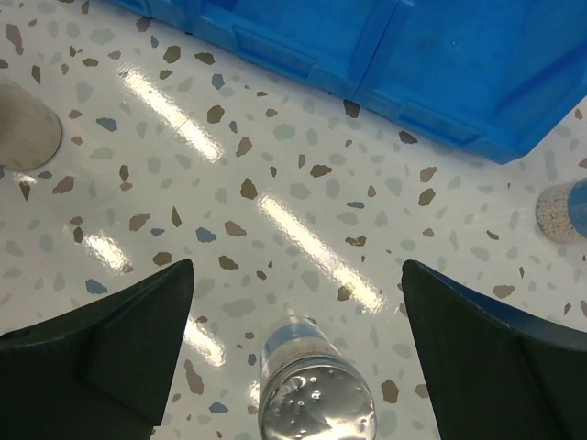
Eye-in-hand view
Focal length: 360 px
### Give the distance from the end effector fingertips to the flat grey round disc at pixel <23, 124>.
Approx. 261 millimetres

